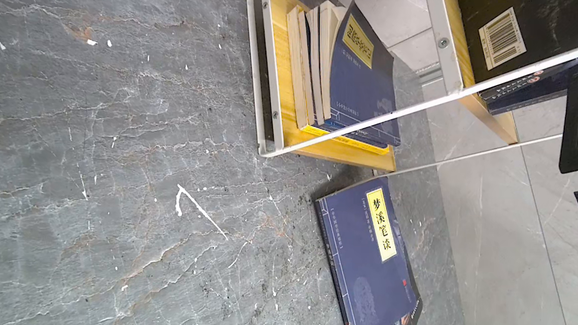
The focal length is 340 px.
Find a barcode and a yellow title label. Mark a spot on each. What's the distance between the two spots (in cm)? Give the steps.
Barcode: pixel (502, 40), depth ≈ 27.7 cm
Yellow title label: pixel (375, 197), depth ≈ 48.4 cm
Offset in the image plane ≈ 14.7 cm
Depth offset = 48.4 - 27.7 = 20.7 cm
Straight-line distance = √(offset in the image plane² + depth offset²) = √(14.7² + 20.7²) = 25.4 cm
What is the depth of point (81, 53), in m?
0.257
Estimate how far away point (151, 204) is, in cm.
27.3
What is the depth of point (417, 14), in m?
0.725
